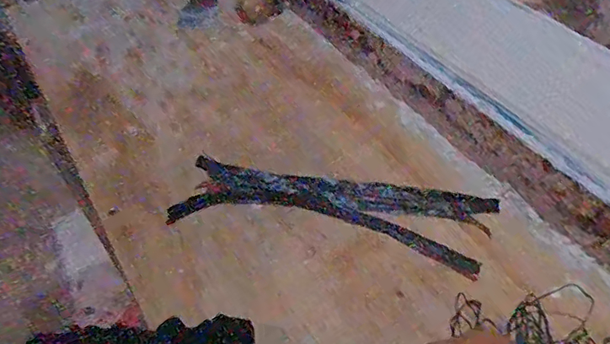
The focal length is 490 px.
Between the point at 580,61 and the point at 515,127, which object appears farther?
the point at 580,61

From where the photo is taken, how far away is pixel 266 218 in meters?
0.484

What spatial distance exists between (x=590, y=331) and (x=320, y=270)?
233 mm

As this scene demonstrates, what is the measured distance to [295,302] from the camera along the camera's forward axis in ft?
1.436

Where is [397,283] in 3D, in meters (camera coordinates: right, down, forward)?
(0.086, 0.104, 0.452)

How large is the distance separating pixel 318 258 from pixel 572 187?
0.828 ft

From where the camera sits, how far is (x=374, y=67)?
0.635 metres

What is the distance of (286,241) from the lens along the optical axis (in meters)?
0.473

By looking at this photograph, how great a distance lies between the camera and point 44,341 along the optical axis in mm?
349

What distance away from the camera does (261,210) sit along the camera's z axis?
0.488 meters

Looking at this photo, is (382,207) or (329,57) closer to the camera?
(382,207)

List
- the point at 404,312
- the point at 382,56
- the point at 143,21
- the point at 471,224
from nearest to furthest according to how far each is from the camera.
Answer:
the point at 404,312 → the point at 471,224 → the point at 382,56 → the point at 143,21

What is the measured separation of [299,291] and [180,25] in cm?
44.7

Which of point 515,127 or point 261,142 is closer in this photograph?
point 515,127

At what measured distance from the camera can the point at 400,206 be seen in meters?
0.488

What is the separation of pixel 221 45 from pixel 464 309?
45.7 centimetres

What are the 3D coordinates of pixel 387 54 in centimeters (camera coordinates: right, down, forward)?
(10.7, -15.1, 62.8)

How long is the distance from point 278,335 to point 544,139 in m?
0.323

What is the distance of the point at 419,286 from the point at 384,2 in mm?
434

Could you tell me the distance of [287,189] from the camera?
50.0cm

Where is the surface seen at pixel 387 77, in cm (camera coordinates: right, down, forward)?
(10.4, -12.0, 61.9)

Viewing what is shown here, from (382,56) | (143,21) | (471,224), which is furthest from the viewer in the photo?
(143,21)

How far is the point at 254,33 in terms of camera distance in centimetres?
68.2
